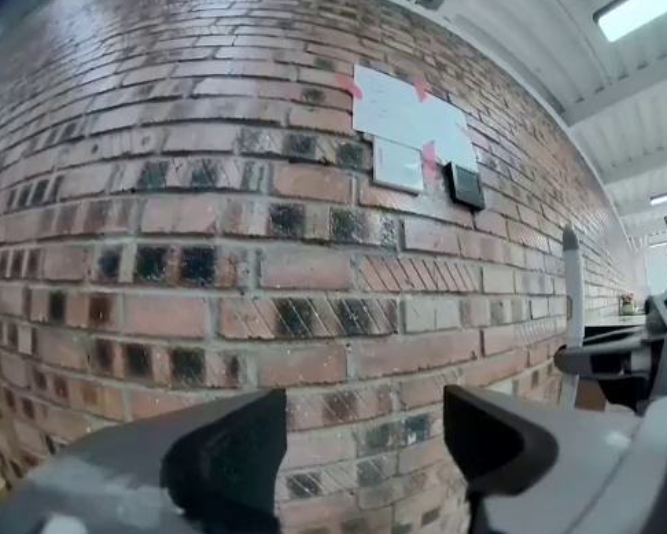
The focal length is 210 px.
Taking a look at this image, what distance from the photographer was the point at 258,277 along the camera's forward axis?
0.248 metres

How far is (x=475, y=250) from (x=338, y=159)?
290mm

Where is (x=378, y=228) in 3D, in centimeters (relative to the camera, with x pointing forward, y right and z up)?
(29.5, 6.4, 5.6)

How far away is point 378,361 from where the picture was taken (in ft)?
0.848

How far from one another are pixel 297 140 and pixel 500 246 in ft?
1.423

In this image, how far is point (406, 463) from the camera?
233 mm

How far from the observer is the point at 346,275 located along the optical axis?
272 millimetres

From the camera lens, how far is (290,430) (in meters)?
0.217

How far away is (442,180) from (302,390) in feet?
1.368

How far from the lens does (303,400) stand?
22.9cm

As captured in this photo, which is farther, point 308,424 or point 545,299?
point 545,299

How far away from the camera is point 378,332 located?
10.40 inches

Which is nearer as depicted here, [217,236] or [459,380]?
[217,236]

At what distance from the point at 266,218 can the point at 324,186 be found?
9.3 cm

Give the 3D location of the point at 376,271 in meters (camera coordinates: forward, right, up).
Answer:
(0.283, 0.060, -0.005)

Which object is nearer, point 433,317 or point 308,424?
point 308,424

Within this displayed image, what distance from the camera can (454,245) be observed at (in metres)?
0.324
